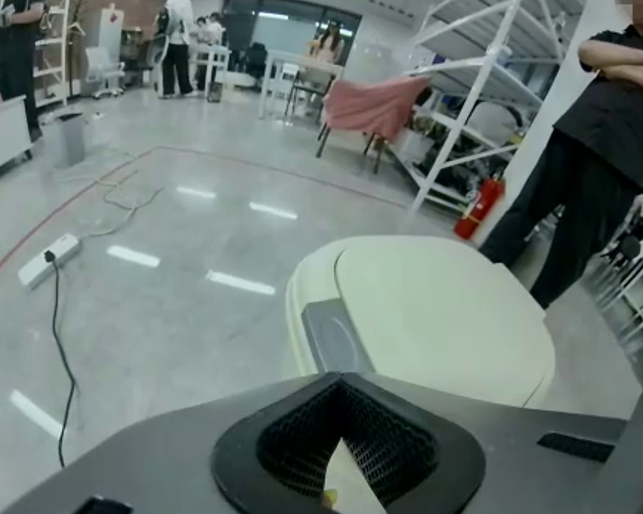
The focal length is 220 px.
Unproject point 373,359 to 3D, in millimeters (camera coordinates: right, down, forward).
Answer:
(28, 56, 112)

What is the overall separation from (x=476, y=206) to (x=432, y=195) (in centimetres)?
30.4

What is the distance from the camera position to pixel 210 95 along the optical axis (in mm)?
2493

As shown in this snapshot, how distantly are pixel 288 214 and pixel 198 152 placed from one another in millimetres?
790

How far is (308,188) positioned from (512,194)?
1.177m

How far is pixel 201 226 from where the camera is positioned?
2.407 feet

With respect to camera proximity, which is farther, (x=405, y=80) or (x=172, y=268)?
(x=405, y=80)

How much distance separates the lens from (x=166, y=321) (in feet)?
1.517

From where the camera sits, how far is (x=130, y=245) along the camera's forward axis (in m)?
0.586

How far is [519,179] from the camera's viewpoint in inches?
38.74

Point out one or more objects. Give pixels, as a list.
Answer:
- person (603, 141)
- bin (448, 318)

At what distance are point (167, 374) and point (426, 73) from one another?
8.709 ft

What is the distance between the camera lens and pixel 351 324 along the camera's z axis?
12.1cm

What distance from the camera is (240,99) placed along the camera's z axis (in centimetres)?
311.0

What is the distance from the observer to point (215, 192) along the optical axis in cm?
91.2

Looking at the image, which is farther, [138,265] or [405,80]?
[405,80]

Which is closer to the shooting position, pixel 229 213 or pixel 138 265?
pixel 138 265

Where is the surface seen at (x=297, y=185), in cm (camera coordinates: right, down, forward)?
(-12.6, -38.0, 115.6)
